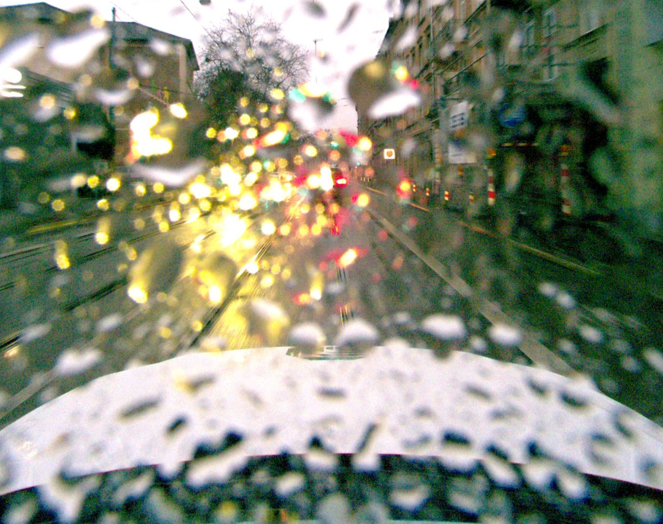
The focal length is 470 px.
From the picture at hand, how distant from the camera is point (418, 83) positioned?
31953mm

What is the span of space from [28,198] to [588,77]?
862 inches

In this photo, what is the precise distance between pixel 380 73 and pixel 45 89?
41.0 meters

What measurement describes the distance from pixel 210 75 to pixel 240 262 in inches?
1409

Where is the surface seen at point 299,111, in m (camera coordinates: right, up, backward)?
(-2.02, 8.89, -27.04)

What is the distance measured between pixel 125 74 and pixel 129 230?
120 feet

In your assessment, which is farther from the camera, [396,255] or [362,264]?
[396,255]

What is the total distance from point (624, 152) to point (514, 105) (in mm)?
2651

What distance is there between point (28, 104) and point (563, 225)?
21.5 meters

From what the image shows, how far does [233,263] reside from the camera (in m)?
7.81

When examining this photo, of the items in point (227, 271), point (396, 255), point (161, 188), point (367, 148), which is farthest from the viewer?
point (367, 148)

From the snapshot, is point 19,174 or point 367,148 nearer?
point 19,174

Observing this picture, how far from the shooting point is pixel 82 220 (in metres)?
14.8

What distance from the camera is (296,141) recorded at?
2763 centimetres

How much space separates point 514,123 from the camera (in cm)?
1061

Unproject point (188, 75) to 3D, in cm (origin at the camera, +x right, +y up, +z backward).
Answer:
(-1538, 1945, -4702)

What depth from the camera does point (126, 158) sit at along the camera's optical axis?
141 ft

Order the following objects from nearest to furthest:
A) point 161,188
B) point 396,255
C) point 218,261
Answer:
point 218,261 → point 396,255 → point 161,188

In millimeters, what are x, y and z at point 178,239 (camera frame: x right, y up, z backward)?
(-3384, 498, -10358)

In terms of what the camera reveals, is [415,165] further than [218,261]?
Yes

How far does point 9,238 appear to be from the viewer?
1102 cm

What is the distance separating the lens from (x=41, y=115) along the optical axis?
20.5m

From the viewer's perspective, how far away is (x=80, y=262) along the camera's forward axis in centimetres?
786
